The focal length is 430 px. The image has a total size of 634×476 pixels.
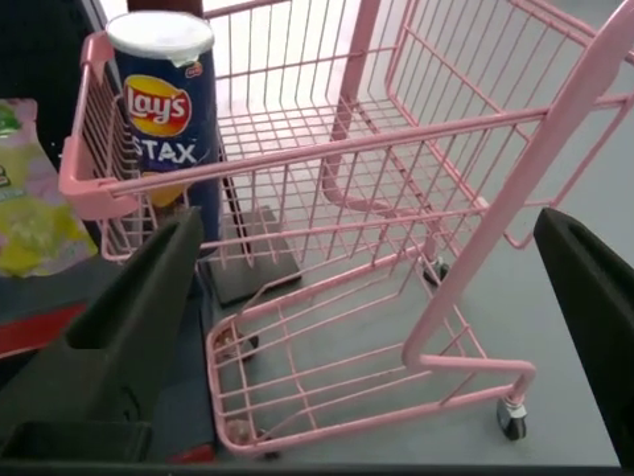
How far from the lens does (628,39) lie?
29.6cm

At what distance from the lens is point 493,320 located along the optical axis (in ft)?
3.64

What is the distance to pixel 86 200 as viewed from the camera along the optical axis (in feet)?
1.05

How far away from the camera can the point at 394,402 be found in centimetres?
95.4

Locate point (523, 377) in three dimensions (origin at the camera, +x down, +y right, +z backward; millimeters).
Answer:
(273, 404, -835)

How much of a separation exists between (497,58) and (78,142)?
218.3 cm

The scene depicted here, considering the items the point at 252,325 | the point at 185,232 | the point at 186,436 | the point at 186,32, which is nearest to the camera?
the point at 185,232

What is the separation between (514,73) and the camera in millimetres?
1991

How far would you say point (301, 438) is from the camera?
0.82 metres

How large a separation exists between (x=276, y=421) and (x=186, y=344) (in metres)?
0.24

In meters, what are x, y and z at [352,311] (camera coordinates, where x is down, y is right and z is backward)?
(0.181, 0.086, -1.065)

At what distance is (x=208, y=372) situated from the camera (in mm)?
868

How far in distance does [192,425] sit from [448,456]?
0.53 metres

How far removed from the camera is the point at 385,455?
0.91 m

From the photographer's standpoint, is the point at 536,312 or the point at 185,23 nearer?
the point at 185,23

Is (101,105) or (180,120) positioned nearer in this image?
(180,120)

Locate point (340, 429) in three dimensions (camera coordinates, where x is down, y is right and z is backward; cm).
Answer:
(37.1, 4.5, -84.3)

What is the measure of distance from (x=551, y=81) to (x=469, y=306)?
55.76 inches

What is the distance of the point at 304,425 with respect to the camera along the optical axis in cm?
90.0

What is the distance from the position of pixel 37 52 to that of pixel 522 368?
0.91 meters

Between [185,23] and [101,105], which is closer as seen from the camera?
[185,23]

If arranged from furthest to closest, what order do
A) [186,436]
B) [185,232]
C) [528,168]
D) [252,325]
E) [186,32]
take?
[252,325] > [186,436] > [528,168] > [186,32] > [185,232]

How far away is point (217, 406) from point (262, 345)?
0.22 metres
